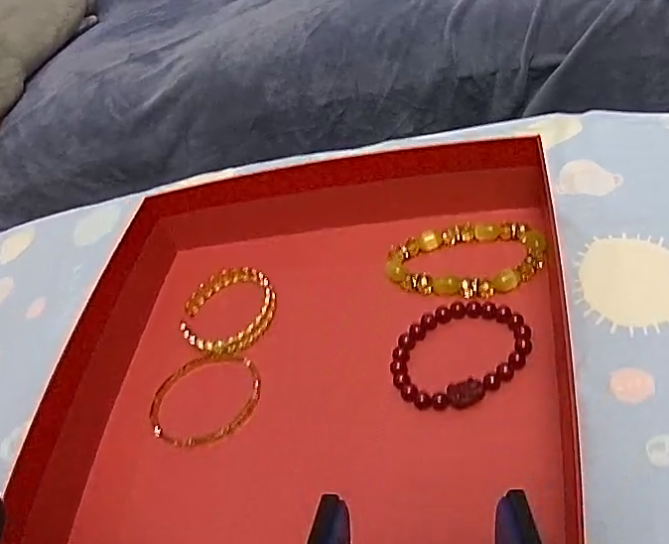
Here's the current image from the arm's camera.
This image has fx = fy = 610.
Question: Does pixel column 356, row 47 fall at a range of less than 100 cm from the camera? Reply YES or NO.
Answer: YES

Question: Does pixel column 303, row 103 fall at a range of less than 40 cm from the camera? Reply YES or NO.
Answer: NO

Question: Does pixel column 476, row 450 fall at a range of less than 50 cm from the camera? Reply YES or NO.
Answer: YES

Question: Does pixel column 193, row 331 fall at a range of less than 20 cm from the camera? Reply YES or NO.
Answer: NO

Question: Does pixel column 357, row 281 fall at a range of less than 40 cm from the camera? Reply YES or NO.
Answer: YES

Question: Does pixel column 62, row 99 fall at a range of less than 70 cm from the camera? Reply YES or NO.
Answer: NO

